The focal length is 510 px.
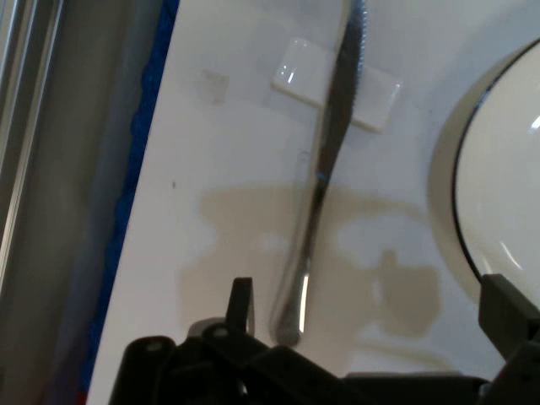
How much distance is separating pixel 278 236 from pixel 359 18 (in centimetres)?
14.3

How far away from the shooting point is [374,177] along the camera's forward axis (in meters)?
0.32

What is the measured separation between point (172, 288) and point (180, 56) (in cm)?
15.7

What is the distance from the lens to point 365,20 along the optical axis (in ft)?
1.01

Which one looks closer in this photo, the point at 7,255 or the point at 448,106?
the point at 448,106

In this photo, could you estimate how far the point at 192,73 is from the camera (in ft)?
1.11

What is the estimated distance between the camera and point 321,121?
12.57 inches

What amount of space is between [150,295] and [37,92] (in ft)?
0.63

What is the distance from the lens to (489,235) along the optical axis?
28.7 centimetres

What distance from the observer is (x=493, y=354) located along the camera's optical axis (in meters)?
0.30

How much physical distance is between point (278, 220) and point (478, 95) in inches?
5.53

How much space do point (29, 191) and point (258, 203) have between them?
228mm

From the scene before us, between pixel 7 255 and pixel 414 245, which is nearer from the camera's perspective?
pixel 414 245

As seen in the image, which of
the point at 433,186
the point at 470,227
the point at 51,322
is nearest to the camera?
the point at 470,227

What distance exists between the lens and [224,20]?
1.091 feet

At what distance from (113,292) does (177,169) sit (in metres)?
0.10

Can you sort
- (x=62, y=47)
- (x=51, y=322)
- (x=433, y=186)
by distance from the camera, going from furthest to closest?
(x=51, y=322), (x=62, y=47), (x=433, y=186)

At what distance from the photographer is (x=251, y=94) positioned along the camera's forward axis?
330mm

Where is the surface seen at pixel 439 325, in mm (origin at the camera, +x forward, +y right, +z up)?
(311, 102, -75)

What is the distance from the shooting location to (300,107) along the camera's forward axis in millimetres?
323

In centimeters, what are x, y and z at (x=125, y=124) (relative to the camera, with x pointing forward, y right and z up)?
(61.9, -17.5, 9.4)

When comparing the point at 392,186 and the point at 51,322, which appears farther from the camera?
the point at 51,322

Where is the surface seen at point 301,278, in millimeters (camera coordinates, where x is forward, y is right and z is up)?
(326, 20, -49)
